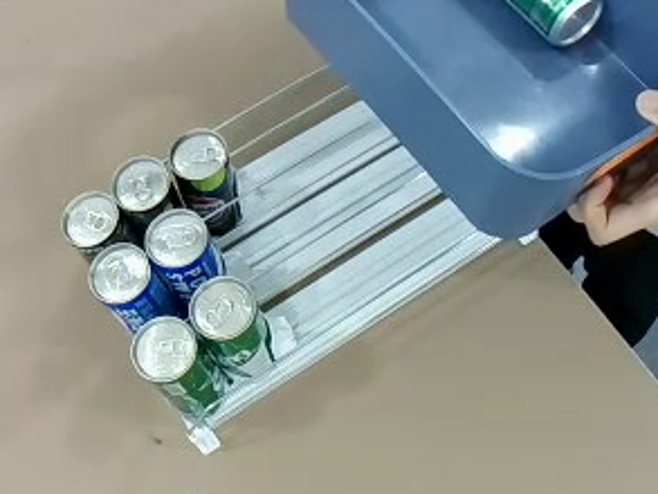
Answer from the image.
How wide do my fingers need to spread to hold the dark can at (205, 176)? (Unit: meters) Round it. 0.05
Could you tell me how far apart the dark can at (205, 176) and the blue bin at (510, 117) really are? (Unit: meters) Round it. 0.27
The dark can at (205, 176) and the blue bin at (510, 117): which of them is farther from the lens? dark can
